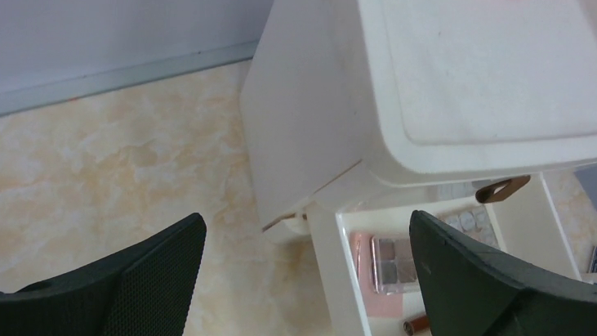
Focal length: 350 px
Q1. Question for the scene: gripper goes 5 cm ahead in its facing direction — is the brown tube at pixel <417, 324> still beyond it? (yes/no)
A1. No.

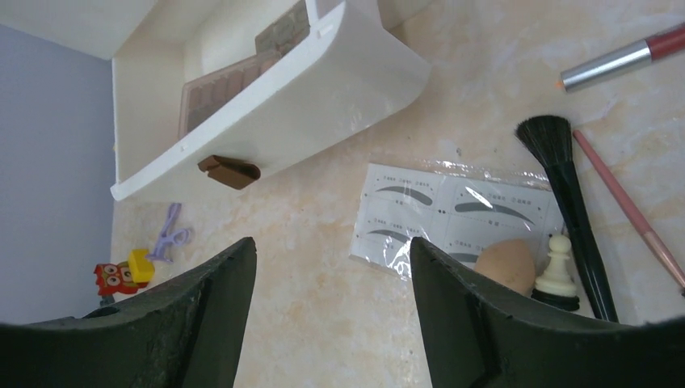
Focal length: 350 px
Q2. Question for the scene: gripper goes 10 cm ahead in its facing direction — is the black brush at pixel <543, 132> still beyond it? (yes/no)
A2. No.

